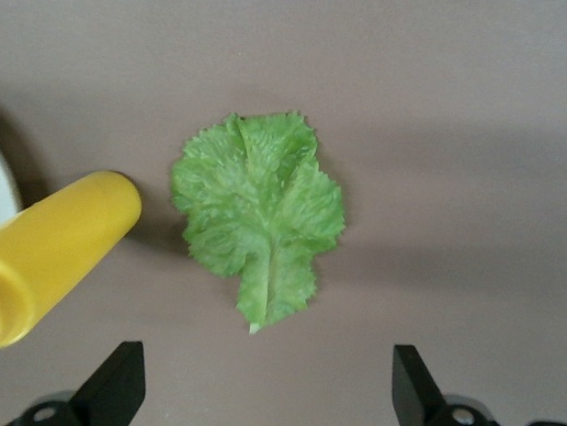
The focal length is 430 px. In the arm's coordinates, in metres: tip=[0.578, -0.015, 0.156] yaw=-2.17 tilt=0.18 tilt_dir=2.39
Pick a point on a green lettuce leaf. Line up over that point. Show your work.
Green lettuce leaf: at (257, 198)
Where the gripper would land: (287, 228)
Error right in the image ≈ -0.020 m
Error up in the image ≈ 0.021 m
Image right, in the arm's axes = (cos(yaw), sin(yaw)) = (cos(-2.17), sin(-2.17)) = (-0.564, -0.826)
Image up, in the arm's axes = (-sin(yaw), cos(yaw)) = (0.826, -0.564)
Move = error right · image right + error up · image up = -0.020 · (-0.564, -0.826) + 0.021 · (0.826, -0.564) = (0.029, 0.005) m
New position = tip + move = (0.578, -0.015) + (0.029, 0.005) = (0.607, -0.010) m
Length of the move = √(0.029² + 0.005²) = 0.029 m
Lined up before moving (within 0.02 m)? 0.029 ≥ 0.02, so no
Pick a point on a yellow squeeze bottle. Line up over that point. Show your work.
Yellow squeeze bottle: at (13, 273)
Where the gripper would land: (287, 228)
Error right in the image ≈ -0.111 m
Error up in the image ≈ 0.024 m, ignoring height (the point only appears below the landing spot because of the viewpoint)
Image right, in the arm's axes = (cos(yaw), sin(yaw)) = (cos(-2.17), sin(-2.17)) = (-0.564, -0.826)
Image up, in the arm's axes = (-sin(yaw), cos(yaw)) = (0.826, -0.564)
Move = error right · image right + error up · image up = -0.111 · (-0.564, -0.826) + 0.024 · (0.826, -0.564) = (0.082, 0.078) m
New position = tip + move = (0.578, -0.015) + (0.082, 0.078) = (0.660, 0.063) m
Length of the move = √(0.082² + 0.078²) = 0.113 m
Lined up before moving (within 0.02 m)? 0.113 ≥ 0.02, so no
